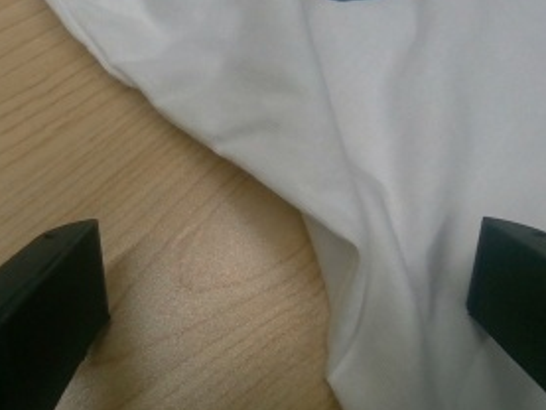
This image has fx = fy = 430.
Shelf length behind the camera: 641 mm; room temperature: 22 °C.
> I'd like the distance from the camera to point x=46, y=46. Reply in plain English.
Looking through the camera, point x=46, y=46 is about 0.128 meters away.
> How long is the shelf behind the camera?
641 mm
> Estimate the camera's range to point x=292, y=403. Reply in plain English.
The depth of point x=292, y=403 is 0.092 meters.
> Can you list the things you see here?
A white cloth, a wood-grain surface, two dark gripper fingers and a small bit of blue at the top edge.
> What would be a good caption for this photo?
A robot gripper hovers over a rumpled white cloth on a wooden table.
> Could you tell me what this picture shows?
It shows a close view of folded white fabric lying on a light wood-grain surface, with a dark gripper finger on either side.
